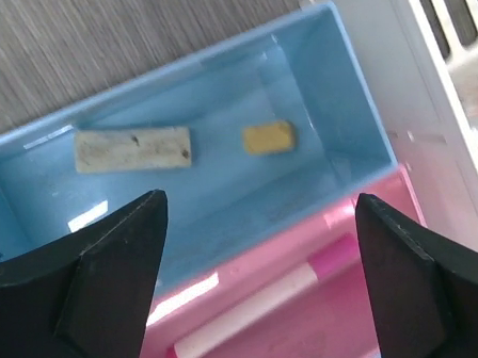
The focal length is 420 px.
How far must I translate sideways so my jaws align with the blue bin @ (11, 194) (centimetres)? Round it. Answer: My estimate is 12 cm left.
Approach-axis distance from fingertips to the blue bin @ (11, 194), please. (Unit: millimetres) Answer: 29 mm from the fingertips.
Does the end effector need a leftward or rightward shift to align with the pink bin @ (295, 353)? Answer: It's right for the pink bin @ (295, 353).
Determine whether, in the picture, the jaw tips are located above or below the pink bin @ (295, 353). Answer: In the picture, the jaw tips are above the pink bin @ (295, 353).
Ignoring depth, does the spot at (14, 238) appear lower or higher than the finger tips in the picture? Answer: In the picture, the spot at (14, 238) appears lower than the finger tips.
